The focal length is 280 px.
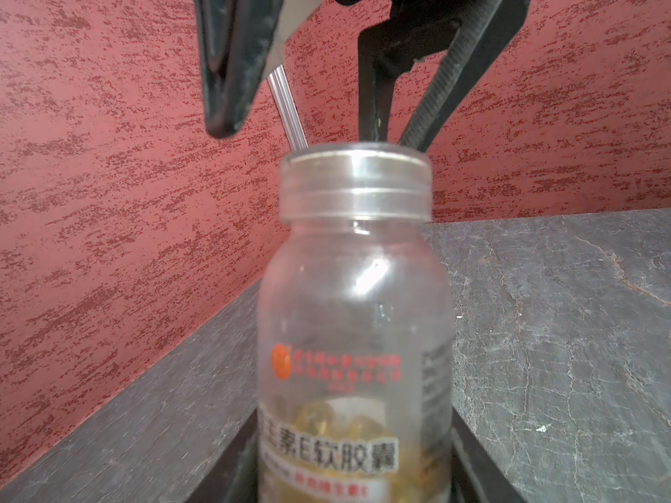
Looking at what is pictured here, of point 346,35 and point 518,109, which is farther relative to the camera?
point 346,35

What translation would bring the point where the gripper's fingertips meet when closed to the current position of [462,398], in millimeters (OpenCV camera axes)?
(111, 75, 157)

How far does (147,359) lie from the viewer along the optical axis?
495 millimetres

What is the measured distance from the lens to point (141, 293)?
1.602 feet

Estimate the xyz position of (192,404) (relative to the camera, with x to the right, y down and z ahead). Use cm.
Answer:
(-17.8, 17.9, 36.8)

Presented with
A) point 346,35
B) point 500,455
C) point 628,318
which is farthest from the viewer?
point 346,35

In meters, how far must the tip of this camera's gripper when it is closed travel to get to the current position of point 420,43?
0.130

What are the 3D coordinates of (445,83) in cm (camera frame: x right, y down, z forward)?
(3.7, -5.2, 9.1)

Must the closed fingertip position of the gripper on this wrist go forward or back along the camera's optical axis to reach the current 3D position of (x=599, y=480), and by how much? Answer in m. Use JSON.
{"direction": "forward", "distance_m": 0.080}

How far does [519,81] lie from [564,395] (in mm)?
467

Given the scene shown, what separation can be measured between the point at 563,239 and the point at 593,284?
0.112m

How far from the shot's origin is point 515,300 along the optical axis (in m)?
0.330

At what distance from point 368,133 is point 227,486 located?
0.369 feet

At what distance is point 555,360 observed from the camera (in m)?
0.250

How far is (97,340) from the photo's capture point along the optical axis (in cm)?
44.3

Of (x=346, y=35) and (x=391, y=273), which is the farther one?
(x=346, y=35)

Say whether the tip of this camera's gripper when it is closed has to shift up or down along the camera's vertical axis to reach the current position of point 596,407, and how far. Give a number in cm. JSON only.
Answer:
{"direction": "down", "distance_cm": 6.3}

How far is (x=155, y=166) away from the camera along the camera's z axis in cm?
50.3

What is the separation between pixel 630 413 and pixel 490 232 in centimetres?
32.7

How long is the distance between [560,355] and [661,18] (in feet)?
1.497

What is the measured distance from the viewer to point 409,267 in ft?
0.195

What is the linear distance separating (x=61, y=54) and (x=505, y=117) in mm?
690

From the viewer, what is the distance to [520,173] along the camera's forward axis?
520 millimetres

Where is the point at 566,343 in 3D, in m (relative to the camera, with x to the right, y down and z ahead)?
(0.225, 0.083, 0.261)

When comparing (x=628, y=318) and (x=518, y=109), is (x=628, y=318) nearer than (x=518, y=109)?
Yes

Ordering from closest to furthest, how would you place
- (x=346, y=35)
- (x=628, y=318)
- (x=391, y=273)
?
(x=391, y=273)
(x=628, y=318)
(x=346, y=35)

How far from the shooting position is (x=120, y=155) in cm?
46.4
